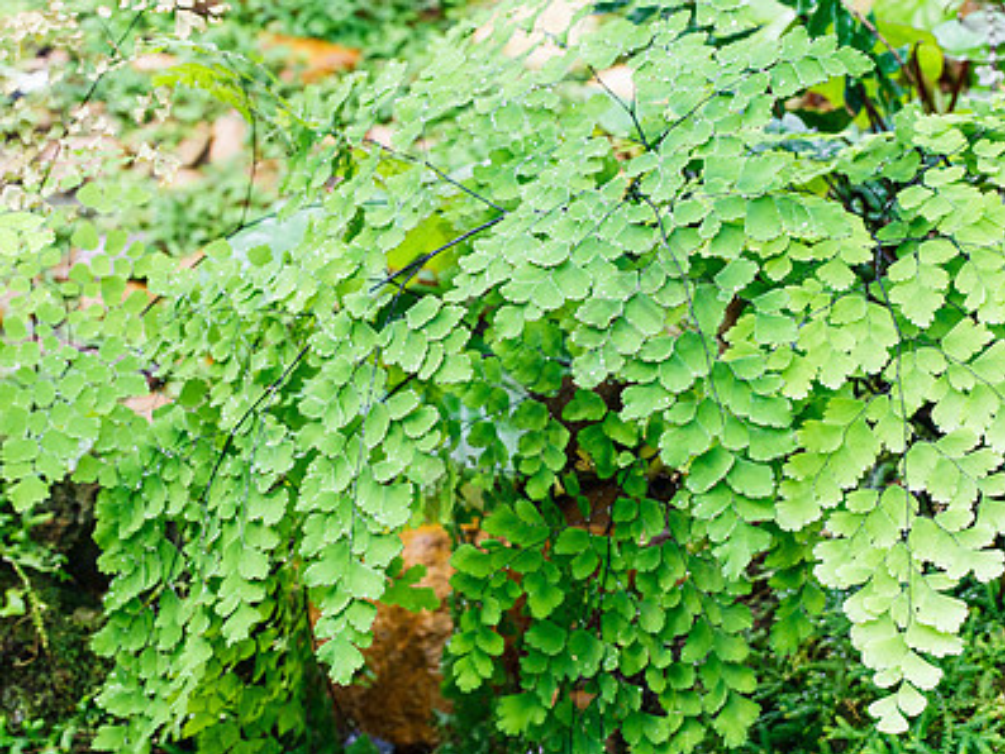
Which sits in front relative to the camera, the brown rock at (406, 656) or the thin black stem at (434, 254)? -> the thin black stem
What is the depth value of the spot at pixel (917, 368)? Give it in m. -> about 0.436 meters
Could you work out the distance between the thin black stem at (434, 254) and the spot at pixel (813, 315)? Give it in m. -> about 0.137 meters
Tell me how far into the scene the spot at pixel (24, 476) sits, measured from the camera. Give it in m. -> about 0.494 meters
